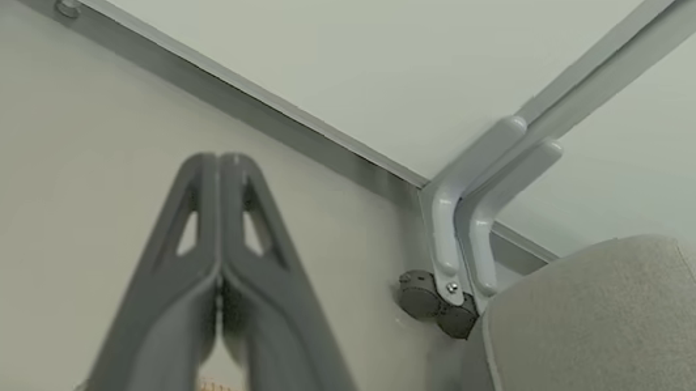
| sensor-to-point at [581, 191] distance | 102.1cm |
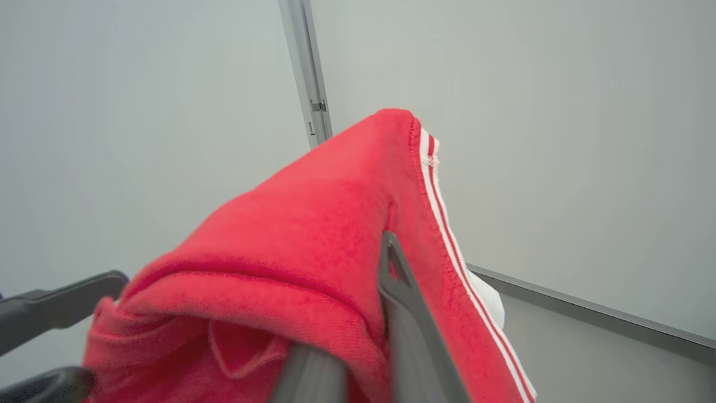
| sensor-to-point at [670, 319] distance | 58.3cm |
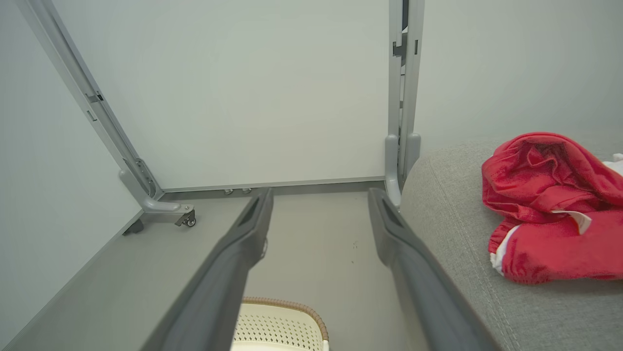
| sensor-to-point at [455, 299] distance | 6.2cm |
